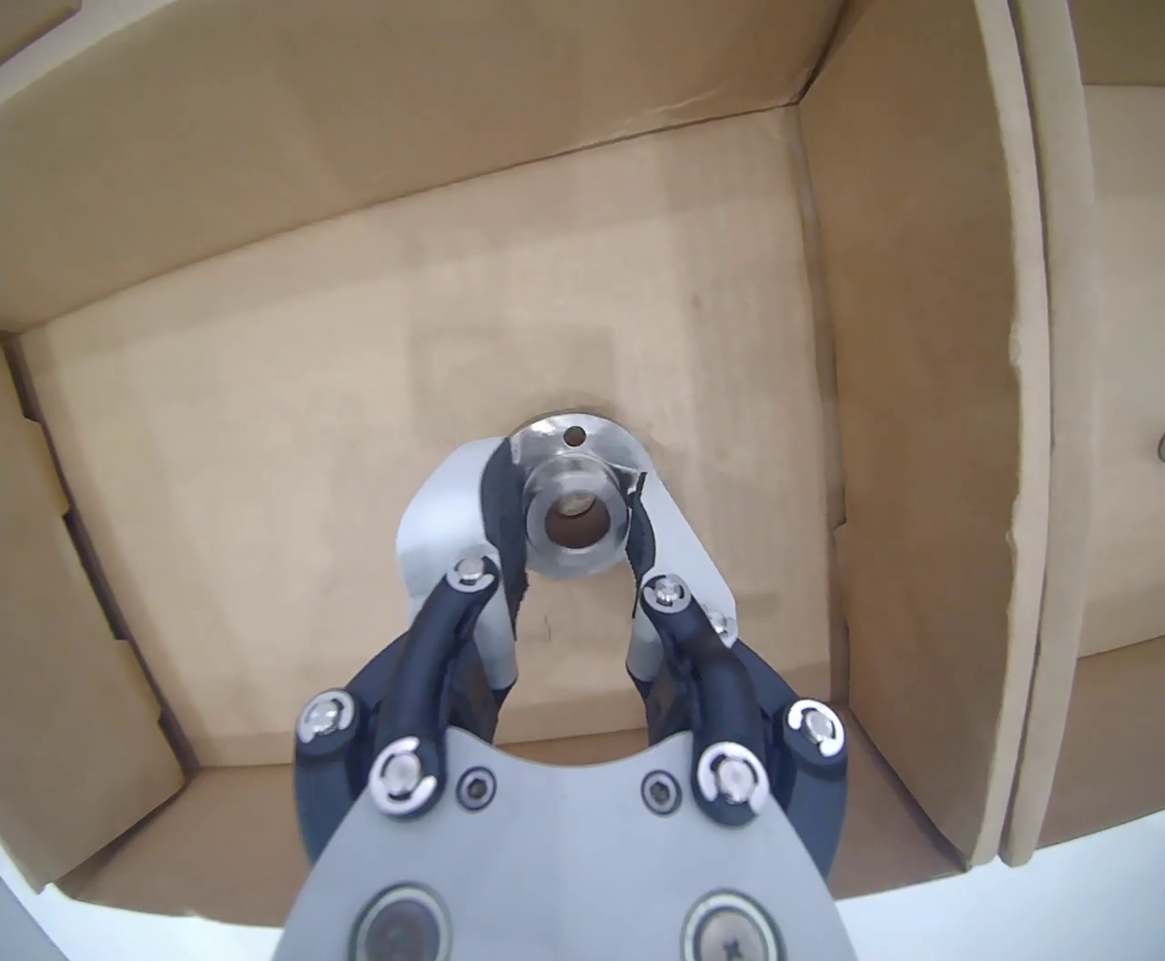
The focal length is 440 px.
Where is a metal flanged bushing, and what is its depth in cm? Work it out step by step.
Pixel: (580, 465)
Edges: (575, 414), (597, 572)
Size in pixels = √((597 - 575)² + (572 - 414)²) = 160 px
Actual size ≈ 4.9 cm
Depth = focal length × actual size / size in pixels = 440 × 4.9 / 160 = 13.5 cm
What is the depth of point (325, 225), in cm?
13.6
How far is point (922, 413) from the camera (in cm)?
9.8
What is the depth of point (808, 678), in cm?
15.8
